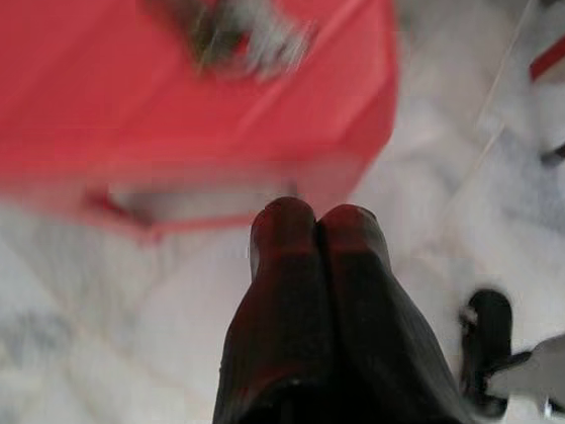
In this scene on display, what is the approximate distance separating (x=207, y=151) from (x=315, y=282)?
15.8cm

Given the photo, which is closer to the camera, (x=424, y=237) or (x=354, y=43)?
(x=354, y=43)

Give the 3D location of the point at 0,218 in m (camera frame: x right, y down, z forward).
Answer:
(-0.440, 0.010, 0.640)

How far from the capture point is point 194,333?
63.7 cm

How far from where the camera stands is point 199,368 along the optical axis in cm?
63.5

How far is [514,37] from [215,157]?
685 mm

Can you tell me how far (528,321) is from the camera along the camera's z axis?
655 mm

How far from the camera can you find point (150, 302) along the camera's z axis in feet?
2.09

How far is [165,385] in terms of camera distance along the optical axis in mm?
632

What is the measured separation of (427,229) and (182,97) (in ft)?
1.76

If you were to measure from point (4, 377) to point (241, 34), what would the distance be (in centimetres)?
67.5

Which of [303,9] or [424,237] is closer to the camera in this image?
[303,9]

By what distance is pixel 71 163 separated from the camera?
0.21m

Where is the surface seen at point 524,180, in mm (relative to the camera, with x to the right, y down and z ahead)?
(395, -51, 669)

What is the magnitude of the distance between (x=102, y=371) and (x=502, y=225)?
67.2 cm

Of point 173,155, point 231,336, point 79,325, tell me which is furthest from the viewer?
point 79,325

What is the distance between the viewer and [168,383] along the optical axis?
632 millimetres

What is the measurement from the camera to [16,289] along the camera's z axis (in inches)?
24.98

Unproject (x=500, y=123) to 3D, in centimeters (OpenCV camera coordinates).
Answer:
(36.0, -14.5, 67.2)

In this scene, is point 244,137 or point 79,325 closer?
point 244,137

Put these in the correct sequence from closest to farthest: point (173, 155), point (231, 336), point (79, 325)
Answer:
point (231, 336) → point (173, 155) → point (79, 325)

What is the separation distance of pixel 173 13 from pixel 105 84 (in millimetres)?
50

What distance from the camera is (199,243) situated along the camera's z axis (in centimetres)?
64.4
